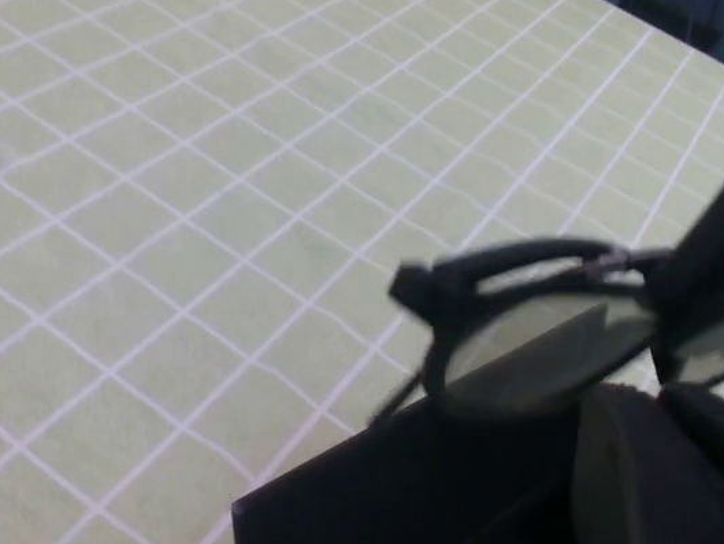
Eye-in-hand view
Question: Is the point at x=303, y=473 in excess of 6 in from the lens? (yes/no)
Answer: yes

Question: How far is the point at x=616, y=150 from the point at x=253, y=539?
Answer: 17.1 in

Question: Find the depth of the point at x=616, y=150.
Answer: 22.8 in

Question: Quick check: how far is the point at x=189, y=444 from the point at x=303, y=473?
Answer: 4.1 in

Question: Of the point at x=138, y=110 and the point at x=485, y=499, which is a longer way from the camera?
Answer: the point at x=138, y=110

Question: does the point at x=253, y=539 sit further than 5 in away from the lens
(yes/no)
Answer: yes

